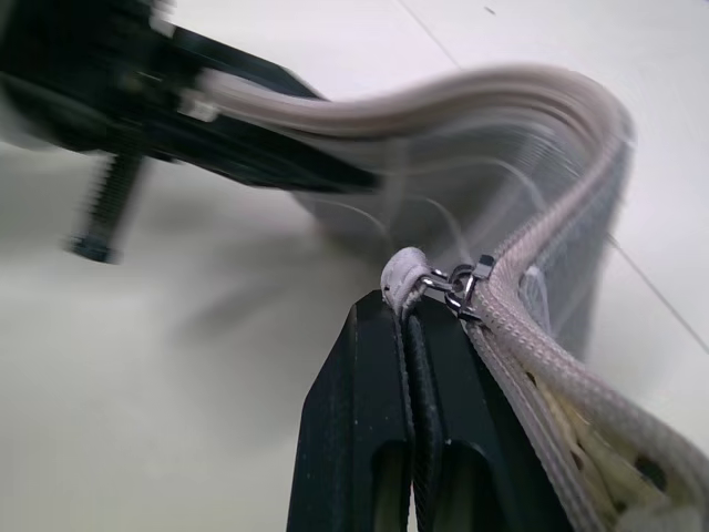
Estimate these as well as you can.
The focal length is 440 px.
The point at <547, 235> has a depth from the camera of 9 centimeters.
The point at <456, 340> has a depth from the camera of 7 centimeters.
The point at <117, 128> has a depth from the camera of 13 centimeters.
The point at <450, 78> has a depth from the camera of 11 centimeters.
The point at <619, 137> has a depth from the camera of 10 centimeters.
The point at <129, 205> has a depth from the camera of 14 centimeters.
